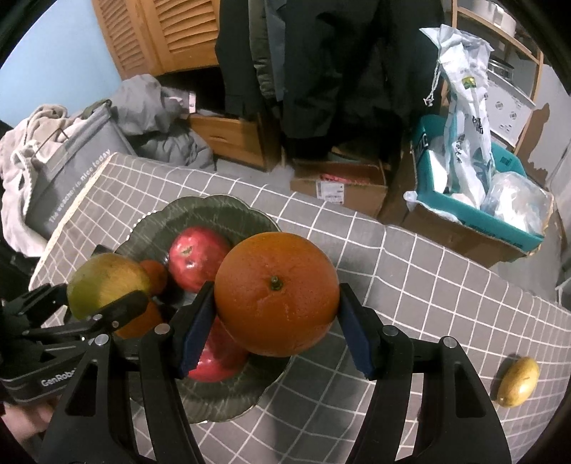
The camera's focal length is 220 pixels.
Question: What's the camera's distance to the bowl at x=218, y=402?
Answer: 0.169m

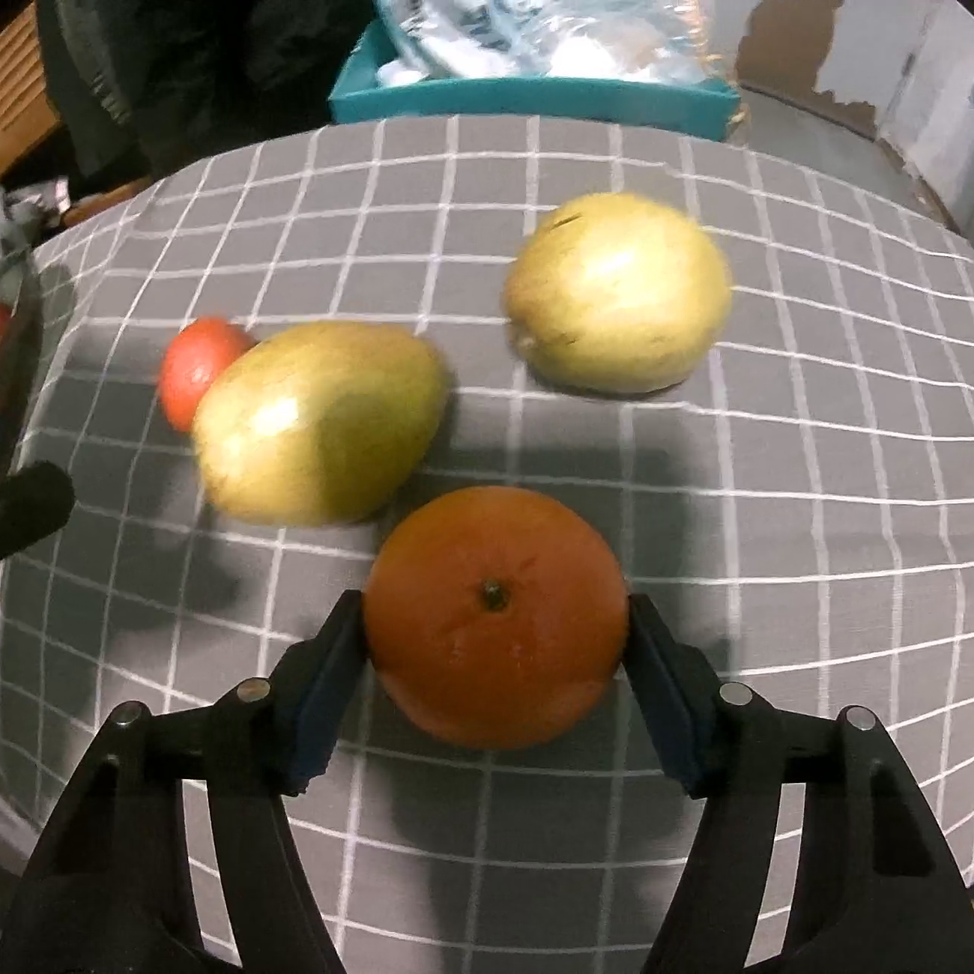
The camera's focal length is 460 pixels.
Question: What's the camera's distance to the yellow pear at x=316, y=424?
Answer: 0.107m

